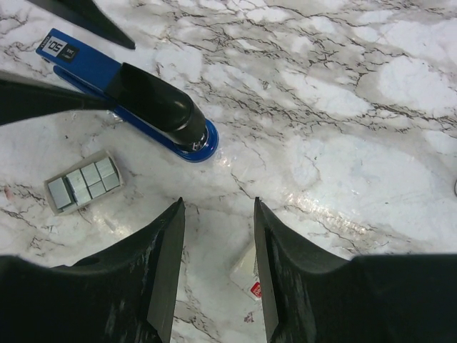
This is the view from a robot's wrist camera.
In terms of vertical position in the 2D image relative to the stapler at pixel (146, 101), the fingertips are further down.
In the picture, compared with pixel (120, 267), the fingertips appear higher.
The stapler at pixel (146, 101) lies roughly 80mm from the fingertips.
